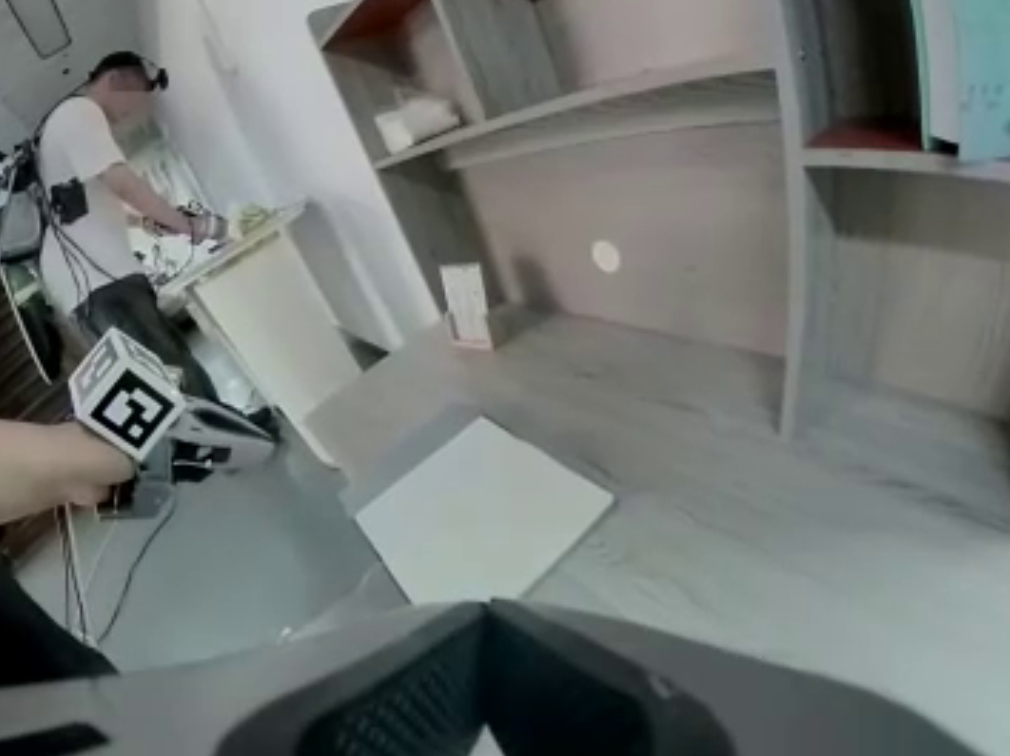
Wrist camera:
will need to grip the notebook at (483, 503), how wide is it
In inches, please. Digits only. 8.5
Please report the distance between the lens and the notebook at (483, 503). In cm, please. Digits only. 46.2
